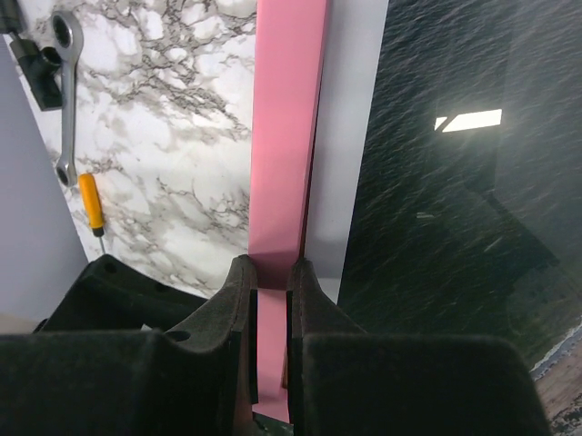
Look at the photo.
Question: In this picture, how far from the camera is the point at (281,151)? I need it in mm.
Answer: About 122 mm

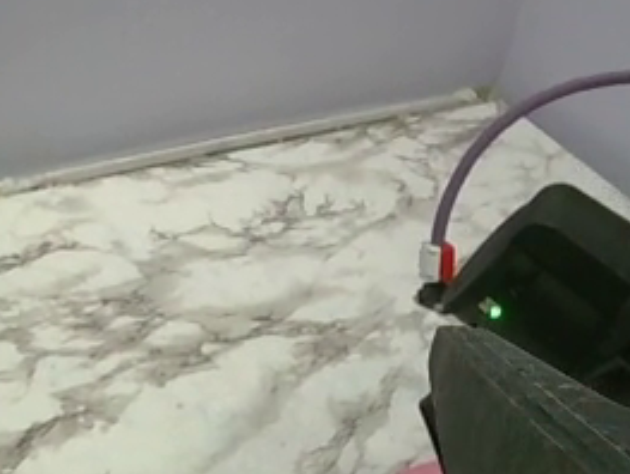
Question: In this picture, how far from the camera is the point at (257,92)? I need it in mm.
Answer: About 875 mm

